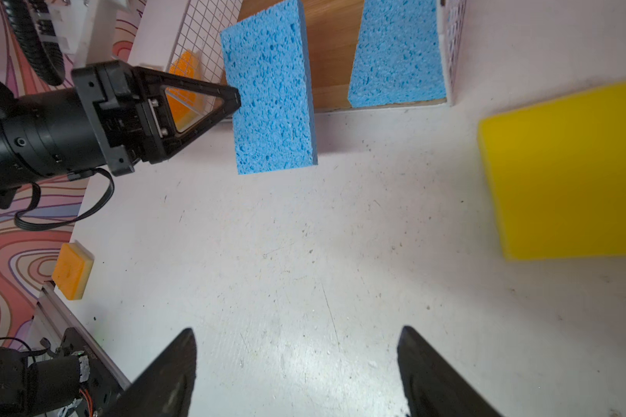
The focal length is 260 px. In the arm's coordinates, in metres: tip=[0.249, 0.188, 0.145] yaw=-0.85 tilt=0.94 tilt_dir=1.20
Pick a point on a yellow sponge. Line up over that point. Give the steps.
Yellow sponge: pixel (579, 171)
Spot straight below the gripper: (383, 313)
Offset right in the picture: about 0.119 m
Offset up in the picture: about 0.071 m
Picture right, in the arm's axes = (cos(yaw), sin(yaw)) = (cos(-0.85), sin(-0.85)) = (0.660, -0.751)
Picture up, in the arm's axes = (-sin(yaw), cos(yaw)) = (0.751, 0.660)
Move = offset right * picture right + offset up * picture up = 0.119 * (0.660, -0.751) + 0.071 * (0.751, 0.660) = (0.132, -0.043) m
Target = tip + move = (0.249, 0.188) + (0.132, -0.043) = (0.381, 0.145) m
Distance to move = sqrt(0.132^2 + (-0.043)^2) = 0.139 m
Lined up to begin with (within 0.02 m)? 0.139 >= 0.02, so no
